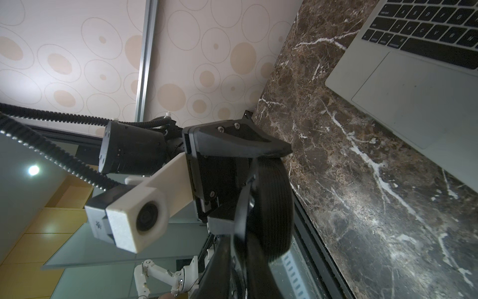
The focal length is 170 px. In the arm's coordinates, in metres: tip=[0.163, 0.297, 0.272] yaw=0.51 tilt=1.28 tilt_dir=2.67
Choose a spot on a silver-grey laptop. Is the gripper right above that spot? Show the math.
Silver-grey laptop: at (405, 72)
Where the gripper would land: (428, 242)
Gap right in the picture ≈ 0.056 m (as if seen from straight overhead; perspective puts the point's pixel left of the landing spot)
Gap up in the picture ≈ 0.209 m
Picture right, in the arm's axes = (cos(yaw), sin(yaw)) = (cos(0.51), sin(0.51)) = (0.873, 0.488)
Picture up, in the arm's axes = (-sin(yaw), cos(yaw)) = (-0.488, 0.873)
Move = gap right × picture right + gap up × picture up = 0.056 × (0.873, 0.488) + 0.209 × (-0.488, 0.873) = (-0.053, 0.210) m
Goal = tip + move = (0.163, 0.297) + (-0.053, 0.210) = (0.110, 0.507) m
Length of the move = √((-0.053)² + 0.210²) = 0.217 m
Lined up (within 0.02 m)? 0.217 ≥ 0.02, so no
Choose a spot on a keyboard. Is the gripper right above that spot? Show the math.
Keyboard: at (430, 28)
Where the gripper would land: (428, 242)
Gap right in the picture ≈ 0.096 m
Gap up in the picture ≈ 0.246 m
Picture right, in the arm's axes = (cos(yaw), sin(yaw)) = (cos(0.51), sin(0.51)) = (0.873, 0.488)
Picture up, in the arm's axes = (-sin(yaw), cos(yaw)) = (-0.488, 0.873)
Move = gap right × picture right + gap up × picture up = 0.096 × (0.873, 0.488) + 0.246 × (-0.488, 0.873) = (-0.036, 0.262) m
Goal = tip + move = (0.163, 0.297) + (-0.036, 0.262) = (0.127, 0.559) m
Length of the move = √((-0.036)² + 0.262²) = 0.264 m
Lined up (within 0.02 m)? 0.264 ≥ 0.02, so no
